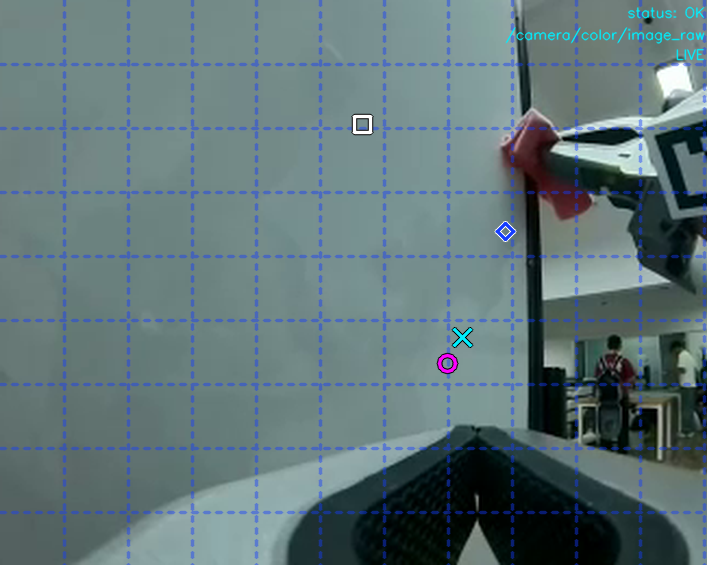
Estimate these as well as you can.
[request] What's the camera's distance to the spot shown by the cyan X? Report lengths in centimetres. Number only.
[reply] 21.2
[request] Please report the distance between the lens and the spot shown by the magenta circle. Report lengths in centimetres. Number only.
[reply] 20.4
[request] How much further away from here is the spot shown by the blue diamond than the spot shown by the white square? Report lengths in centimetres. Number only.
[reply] 4.6
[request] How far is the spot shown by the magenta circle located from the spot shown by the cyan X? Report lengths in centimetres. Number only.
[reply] 2.2
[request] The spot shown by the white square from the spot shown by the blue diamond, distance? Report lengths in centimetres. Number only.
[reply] 14.3
